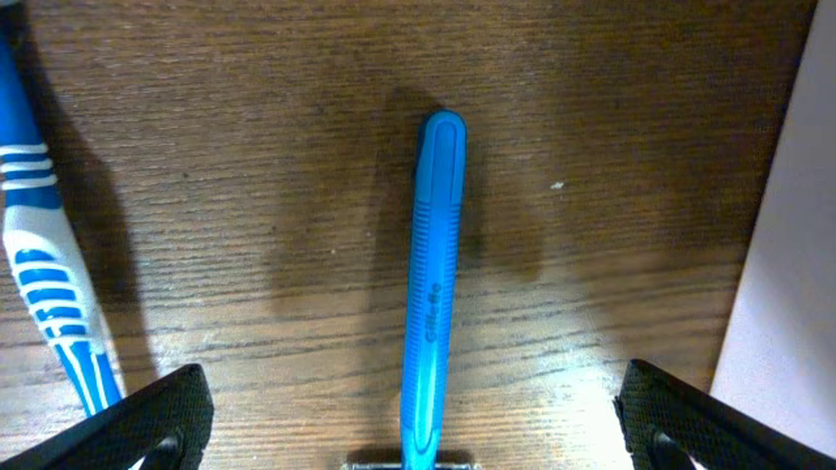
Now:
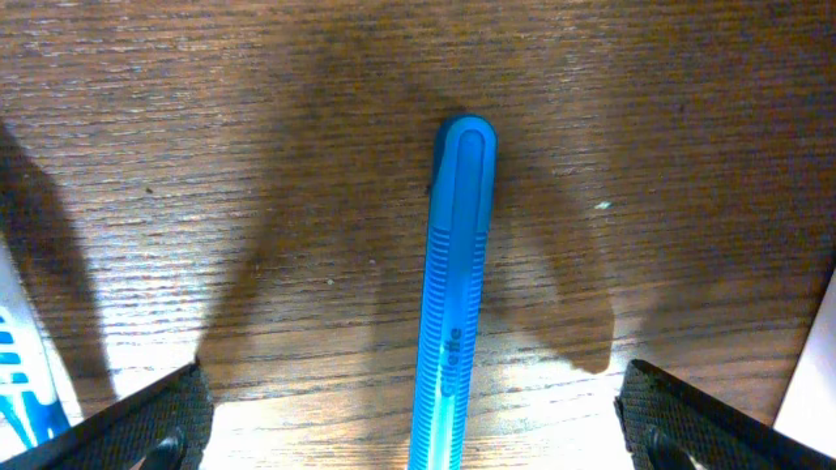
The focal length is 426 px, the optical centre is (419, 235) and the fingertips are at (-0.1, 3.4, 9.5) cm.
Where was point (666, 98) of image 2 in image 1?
[604, 97]
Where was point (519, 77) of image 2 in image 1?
[484, 81]
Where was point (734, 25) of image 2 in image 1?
[653, 39]
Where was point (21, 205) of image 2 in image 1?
[81, 188]
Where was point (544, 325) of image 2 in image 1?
[513, 289]
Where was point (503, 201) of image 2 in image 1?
[474, 183]
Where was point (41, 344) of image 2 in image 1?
[95, 302]
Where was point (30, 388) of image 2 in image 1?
[86, 339]
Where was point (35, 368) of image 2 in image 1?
[91, 324]
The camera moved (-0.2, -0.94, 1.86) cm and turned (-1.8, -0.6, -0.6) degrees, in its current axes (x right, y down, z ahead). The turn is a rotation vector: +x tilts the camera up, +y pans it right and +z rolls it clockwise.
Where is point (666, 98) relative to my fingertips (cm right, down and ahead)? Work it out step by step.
Match in image 1: (604, 97)
Lens distortion: small
With the camera's turn undone = (604, 97) rotated by (1.8, 0.6, 0.6) degrees = (613, 83)
Parallax in x = 613 − 666 = -53 px
Pixels from centre = 613 − 419 = 194 px
Depth = (focal length × move right − pixels from centre × move ahead) / parallax = (426 × (-0.2) − 194 × 1.86) / (-53) = (-85.2 − 360.84) / (-53) = -446.04 / (-53) = 8.4 cm
Right of the camera = (x − centre x) × depth / focal length = (666 − 419) × 8.4 / 426 = 4.9 cm
Down from the camera = (y − centre y) × depth / focal length = (98 − 235) × 8.4 / 426 = -2.7 cm
Offset = (right, down, depth) − fingertips = (4.9, -2.7, 8.4) − (-0.1, 3.4, 9.5) = (5.0, -6.1, -1.1) cm
Between the fingers? no
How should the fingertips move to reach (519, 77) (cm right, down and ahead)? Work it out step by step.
Match in image 1: (484, 81)
Lens distortion: small
With the camera's turn undone = (484, 81) rotated by (1.8, 0.6, 0.6) degrees = (491, 66)
Parallax in x = 491 − 519 = -28 px
Pixels from centre = 491 − 419 = 72 px
Depth = (focal length × move right − pixels from centre × move ahead) / parallax = (426 × (-0.2) − 72 × 1.86) / (-28) = (-85.2 − 133.92) / (-28) = -219.12 / (-28) = 7.8 cm
Right of the camera = (x − centre x) × depth / focal length = (519 − 419) × 7.8 / 426 = 1.8 cm
Down from the camera = (y − centre y) × depth / focal length = (77 − 235) × 7.8 / 426 = -2.9 cm
Offset = (right, down, depth) − fingertips = (1.8, -2.9, 7.8) − (-0.1, 3.4, 9.5) = (1.9, -6.3, -1.7) cm
Between the fingers? no
